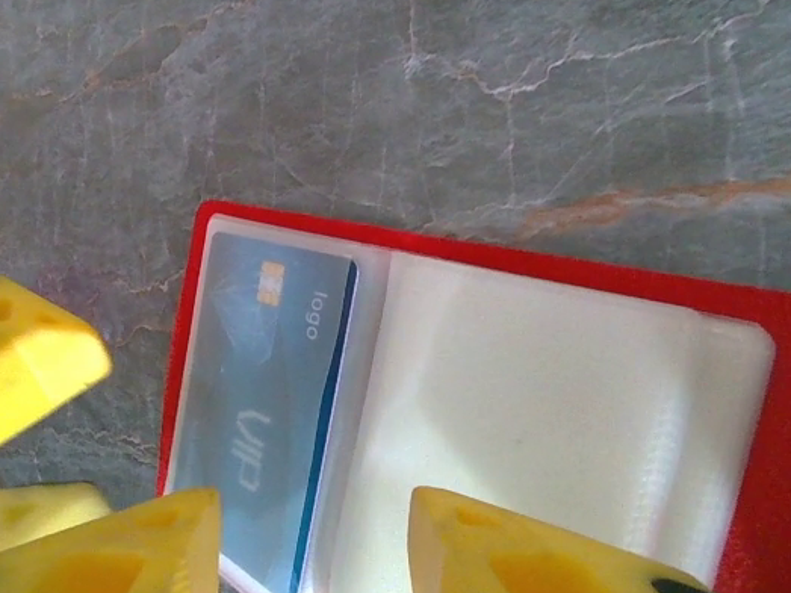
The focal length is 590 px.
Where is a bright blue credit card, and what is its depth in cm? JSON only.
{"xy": [276, 301], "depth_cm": 15.0}
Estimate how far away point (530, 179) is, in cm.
12.2
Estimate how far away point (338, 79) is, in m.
0.155
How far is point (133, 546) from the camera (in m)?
0.071
